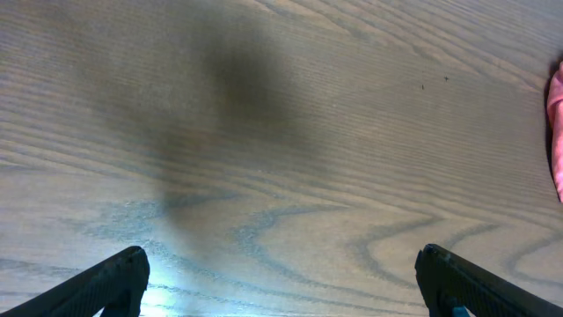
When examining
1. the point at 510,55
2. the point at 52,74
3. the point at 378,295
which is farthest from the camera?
the point at 510,55

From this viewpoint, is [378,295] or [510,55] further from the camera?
[510,55]

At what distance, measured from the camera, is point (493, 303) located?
6.3 centimetres

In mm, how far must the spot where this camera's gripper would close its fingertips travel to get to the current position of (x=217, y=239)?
154

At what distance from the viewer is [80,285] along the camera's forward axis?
65mm

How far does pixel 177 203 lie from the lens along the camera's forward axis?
0.231 m

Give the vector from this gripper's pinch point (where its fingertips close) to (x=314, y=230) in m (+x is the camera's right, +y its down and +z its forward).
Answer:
(0.029, 0.031, 0.165)

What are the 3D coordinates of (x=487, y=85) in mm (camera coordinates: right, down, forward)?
(253, -91, 350)

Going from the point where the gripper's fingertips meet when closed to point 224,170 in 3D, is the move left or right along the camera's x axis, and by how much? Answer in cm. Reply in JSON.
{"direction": "left", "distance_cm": 4.9}

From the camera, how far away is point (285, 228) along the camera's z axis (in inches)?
9.96

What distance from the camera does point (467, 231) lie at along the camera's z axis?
0.310 metres

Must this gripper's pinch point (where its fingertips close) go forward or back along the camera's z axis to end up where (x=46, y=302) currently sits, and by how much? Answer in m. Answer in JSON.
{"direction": "back", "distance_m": 0.037}

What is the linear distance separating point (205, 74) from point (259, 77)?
49 mm

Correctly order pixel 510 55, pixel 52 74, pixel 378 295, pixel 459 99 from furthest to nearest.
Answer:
pixel 510 55 > pixel 459 99 > pixel 378 295 > pixel 52 74

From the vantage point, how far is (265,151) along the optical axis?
258 mm

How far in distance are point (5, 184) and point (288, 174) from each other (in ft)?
0.688

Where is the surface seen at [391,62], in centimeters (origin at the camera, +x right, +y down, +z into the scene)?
(11.8, -10.6, 31.2)

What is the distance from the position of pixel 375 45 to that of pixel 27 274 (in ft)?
1.190

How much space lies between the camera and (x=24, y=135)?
0.207m

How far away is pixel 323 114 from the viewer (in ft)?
0.917

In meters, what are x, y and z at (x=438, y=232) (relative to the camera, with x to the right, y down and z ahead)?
(0.163, 0.076, 0.299)

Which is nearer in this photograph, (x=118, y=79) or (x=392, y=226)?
(x=118, y=79)

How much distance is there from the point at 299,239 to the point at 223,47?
0.612ft

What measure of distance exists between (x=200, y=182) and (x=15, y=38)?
0.575ft

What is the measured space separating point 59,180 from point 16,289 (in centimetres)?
7.7

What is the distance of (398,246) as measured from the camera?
0.282m

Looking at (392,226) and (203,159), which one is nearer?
(203,159)
